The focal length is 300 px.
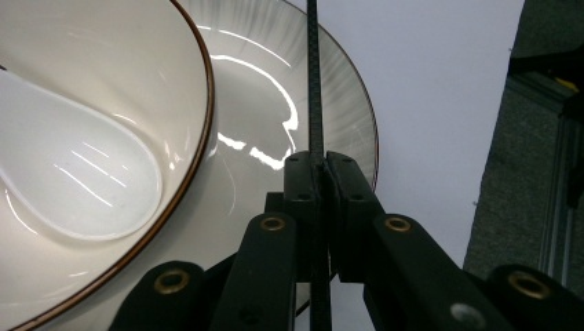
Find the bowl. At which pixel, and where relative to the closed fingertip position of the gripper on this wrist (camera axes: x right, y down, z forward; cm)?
(103,55), offset (-8.0, -4.8, 0.0)

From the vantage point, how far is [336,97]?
146 millimetres

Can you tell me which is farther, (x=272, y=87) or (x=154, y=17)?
(x=272, y=87)

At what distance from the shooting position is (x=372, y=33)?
0.20 m

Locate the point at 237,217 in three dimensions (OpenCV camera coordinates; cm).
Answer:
(-2.4, 2.3, 13.4)

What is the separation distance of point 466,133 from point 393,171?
5.5cm

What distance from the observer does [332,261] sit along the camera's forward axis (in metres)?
0.09

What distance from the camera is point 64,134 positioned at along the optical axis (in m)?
0.10

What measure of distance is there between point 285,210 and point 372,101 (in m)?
0.12

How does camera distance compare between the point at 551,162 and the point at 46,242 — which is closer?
the point at 46,242

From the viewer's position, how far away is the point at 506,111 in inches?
39.93

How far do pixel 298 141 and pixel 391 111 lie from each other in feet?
0.21

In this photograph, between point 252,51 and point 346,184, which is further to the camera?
point 252,51

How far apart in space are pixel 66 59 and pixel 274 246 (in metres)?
0.11

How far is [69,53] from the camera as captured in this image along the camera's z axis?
0.11m

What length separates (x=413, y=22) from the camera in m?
0.20

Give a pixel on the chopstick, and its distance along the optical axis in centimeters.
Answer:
(313,83), 11.7 centimeters

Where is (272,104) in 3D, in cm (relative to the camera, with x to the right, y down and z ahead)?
(-1.0, -3.1, 15.4)

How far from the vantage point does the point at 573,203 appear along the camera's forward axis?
921 millimetres
